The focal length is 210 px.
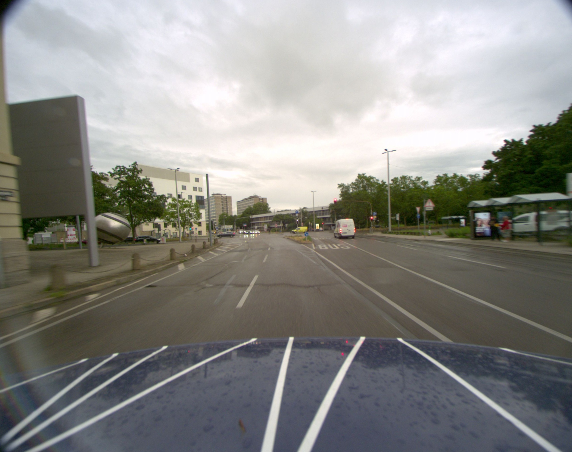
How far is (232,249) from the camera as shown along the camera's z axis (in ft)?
65.1

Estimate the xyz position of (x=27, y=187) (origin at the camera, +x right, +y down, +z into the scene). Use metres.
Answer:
(-12.36, -1.83, 10.54)

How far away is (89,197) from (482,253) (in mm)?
20523

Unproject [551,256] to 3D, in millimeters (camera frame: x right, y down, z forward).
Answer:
(10933, 1266, 8312)

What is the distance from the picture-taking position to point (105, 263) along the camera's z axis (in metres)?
12.5

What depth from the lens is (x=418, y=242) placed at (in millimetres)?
18652

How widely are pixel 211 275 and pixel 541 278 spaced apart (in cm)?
1087

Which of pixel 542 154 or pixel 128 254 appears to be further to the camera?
pixel 542 154

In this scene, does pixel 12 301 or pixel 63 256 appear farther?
pixel 63 256

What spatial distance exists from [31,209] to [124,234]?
1050 centimetres

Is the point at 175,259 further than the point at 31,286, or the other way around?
the point at 175,259

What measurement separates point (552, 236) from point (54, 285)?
23269mm

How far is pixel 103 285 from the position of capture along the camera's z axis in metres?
6.95

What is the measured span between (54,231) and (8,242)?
71029 millimetres

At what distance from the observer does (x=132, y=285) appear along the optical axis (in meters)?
7.50

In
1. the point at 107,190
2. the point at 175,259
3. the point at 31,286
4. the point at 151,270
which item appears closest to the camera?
the point at 31,286

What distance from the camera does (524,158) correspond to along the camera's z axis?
29.7 m

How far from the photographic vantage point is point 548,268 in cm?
703

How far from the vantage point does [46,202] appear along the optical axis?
10483 millimetres

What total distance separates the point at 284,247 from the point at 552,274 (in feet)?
47.7

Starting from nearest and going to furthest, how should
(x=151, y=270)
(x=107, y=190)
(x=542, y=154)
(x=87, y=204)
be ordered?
1. (x=151, y=270)
2. (x=87, y=204)
3. (x=107, y=190)
4. (x=542, y=154)

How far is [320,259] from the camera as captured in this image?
11.1 m

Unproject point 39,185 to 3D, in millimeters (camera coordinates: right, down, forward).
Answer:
(-11785, -1921, 10507)
